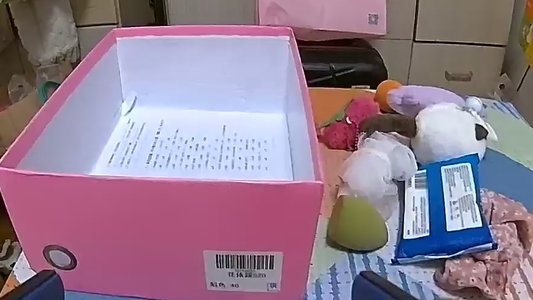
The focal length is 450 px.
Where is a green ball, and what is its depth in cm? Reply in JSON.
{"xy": [356, 228], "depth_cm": 33.2}
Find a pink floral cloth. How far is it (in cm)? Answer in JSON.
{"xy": [487, 271], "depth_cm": 27.7}
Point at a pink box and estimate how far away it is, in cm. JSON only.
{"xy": [193, 206], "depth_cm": 25.5}
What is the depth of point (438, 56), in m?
1.18
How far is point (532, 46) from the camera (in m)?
0.86
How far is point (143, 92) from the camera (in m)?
0.54
